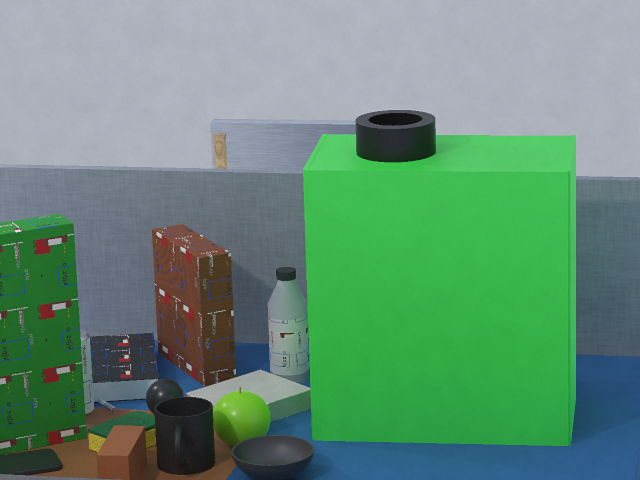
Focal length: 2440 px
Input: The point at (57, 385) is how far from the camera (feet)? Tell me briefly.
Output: I'd say 11 feet.
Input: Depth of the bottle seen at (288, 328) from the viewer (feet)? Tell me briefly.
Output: 12 feet, roughly.
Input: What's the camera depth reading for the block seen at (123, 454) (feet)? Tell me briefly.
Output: 11 feet from the camera.
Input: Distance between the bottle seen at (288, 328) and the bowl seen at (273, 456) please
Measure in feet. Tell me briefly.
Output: My estimate is 1 foot.
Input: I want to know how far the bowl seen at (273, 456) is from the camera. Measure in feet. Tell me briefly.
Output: Depth: 11 feet.
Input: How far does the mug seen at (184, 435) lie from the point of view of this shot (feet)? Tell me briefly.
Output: About 11 feet.
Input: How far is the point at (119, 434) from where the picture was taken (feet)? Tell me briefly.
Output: The depth is 11 feet.
